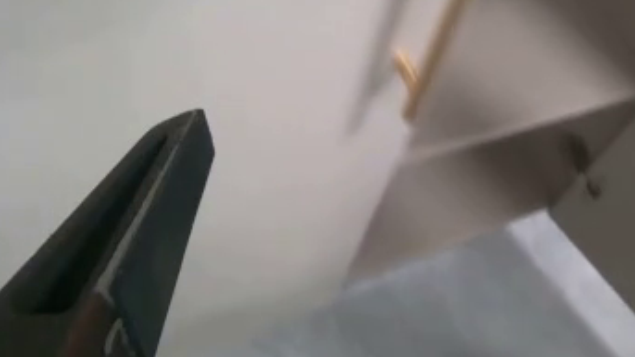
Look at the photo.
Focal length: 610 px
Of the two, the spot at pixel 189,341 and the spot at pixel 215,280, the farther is the spot at pixel 189,341.
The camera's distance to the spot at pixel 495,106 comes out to 23 inches.
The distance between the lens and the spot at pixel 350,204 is 22 inches.
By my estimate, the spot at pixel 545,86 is 25 inches from the camera.
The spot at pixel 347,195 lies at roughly 21 inches from the camera.
